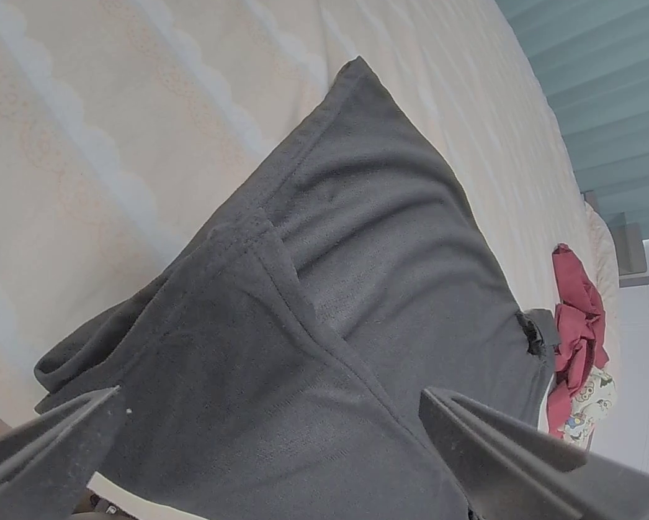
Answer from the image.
### Estimate the distance between the camera and the spot at pixel (x=28, y=433). Use millimetres.
50

### Give me the range from the camera to the spot at pixel (x=199, y=233). Use millimetres.
148

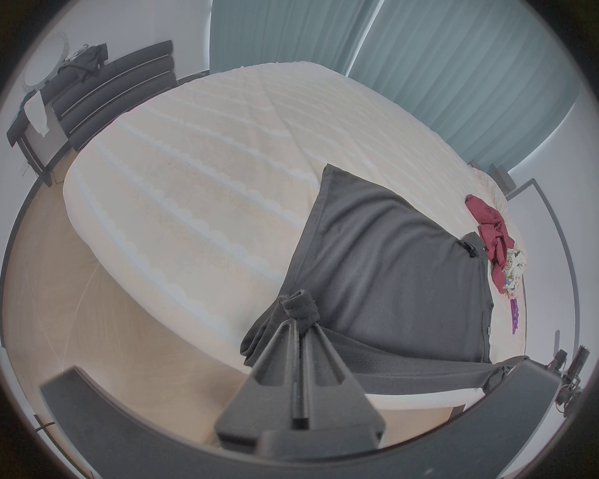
### Estimate the distance between the camera and the spot at pixel (x=290, y=212). Use millimetres.
221

### Give me the range from the camera to the spot at pixel (x=169, y=139). Use millimetres.
224

